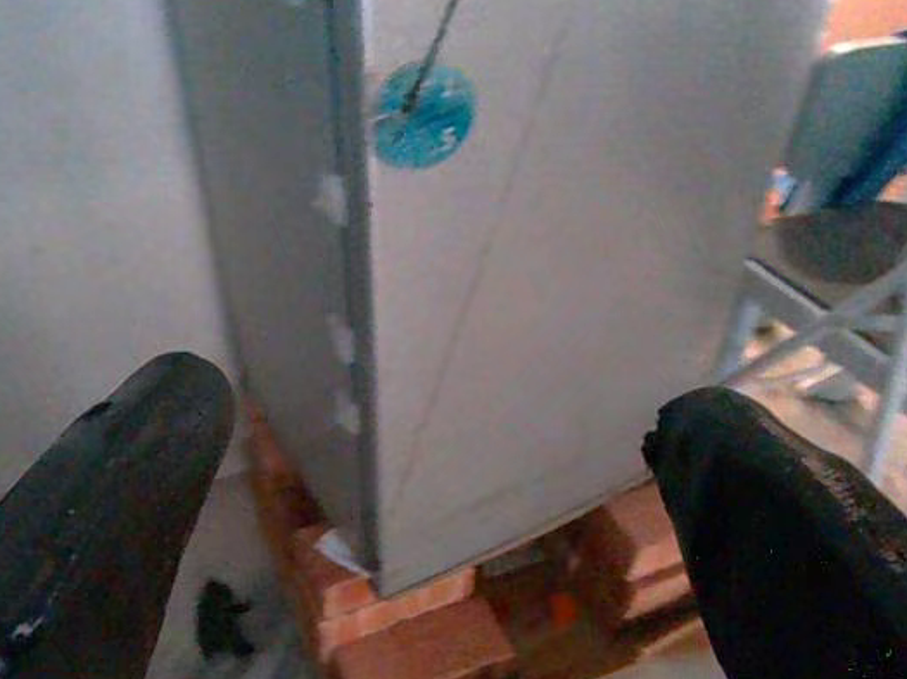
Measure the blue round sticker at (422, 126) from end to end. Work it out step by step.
Physical size ~ 5.9 cm
Edge pixels: (418, 169), (428, 72)
Size in the image = sqrt((428 - 418)**2 + (169 - 72)**2) = 98 px
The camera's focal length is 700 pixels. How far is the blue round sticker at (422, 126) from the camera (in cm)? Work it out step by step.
Distance from the camera = focal length * physical size / size in the image = 700 * 5.9 / 98 = 42.1 cm
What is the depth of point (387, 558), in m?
0.710
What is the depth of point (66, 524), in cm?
6.4
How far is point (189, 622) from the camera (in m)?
0.979
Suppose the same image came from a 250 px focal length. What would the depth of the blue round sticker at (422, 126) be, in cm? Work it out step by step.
Distance from the camera = focal length * physical size / size in the image = 250 * 5.9 / 98 = 15.1 cm
